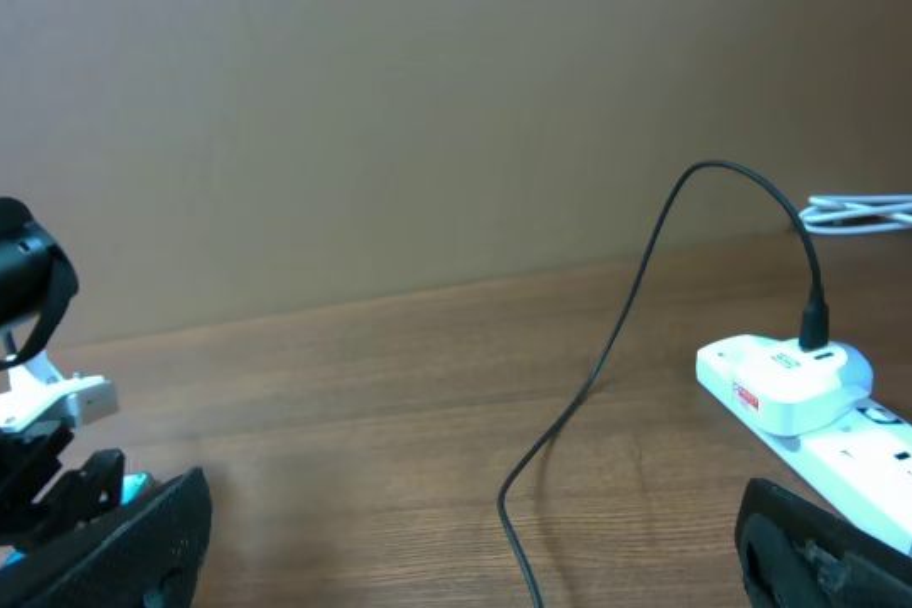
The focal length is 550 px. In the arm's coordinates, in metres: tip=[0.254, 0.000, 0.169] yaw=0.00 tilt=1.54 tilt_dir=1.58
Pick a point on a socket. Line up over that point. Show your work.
Socket: at (853, 429)
Where the gripper would land: below the picture
Error right in the picture ≈ 0.178 m
Error up in the picture ≈ 0.163 m
Picture right, in the arm's axes = (cos(yaw), sin(yaw)) = (cos(0.00), sin(0.00)) = (1.000, 0.000)
Picture up, in the arm's axes = (-sin(yaw), cos(yaw)) = (0.000, 1.000)
Move = error right · picture right + error up · picture up = 0.178 · (1.000, 0.000) + 0.163 · (0.000, 1.000) = (0.178, 0.163) m
Target = tip + move = (0.254, 0.000) + (0.178, 0.163) = (0.432, 0.163) m
Distance to move = √(0.178² + 0.163²) = 0.241 m
Lined up to begin with (within 0.02 m)? 0.241 ≥ 0.02, so no
